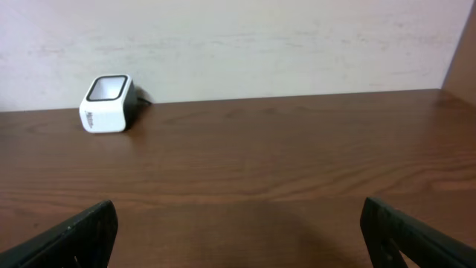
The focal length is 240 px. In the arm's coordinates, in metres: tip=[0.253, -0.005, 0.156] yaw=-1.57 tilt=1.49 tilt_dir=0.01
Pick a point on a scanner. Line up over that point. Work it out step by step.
Scanner: pixel (108, 103)
Spot straight below the gripper: below the picture
Gap right in the picture ≈ -0.250 m
Gap up in the picture ≈ 0.355 m
Picture right, in the arm's axes = (cos(yaw), sin(yaw)) = (cos(-1.57), sin(-1.57)) = (0.001, -1.000)
Picture up, in the arm's axes = (-sin(yaw), cos(yaw)) = (1.000, 0.001)
Move = gap right * picture right + gap up * picture up = -0.250 * (0.001, -1.000) + 0.355 * (1.000, 0.001) = (0.355, 0.250) m
New position = tip + move = (0.253, -0.005) + (0.355, 0.250) = (0.608, 0.245) m
Distance to move = sqrt(0.355^2 + 0.250^2) = 0.434 m
Lined up to begin with (within 0.02 m)? 0.434 >= 0.02, so no
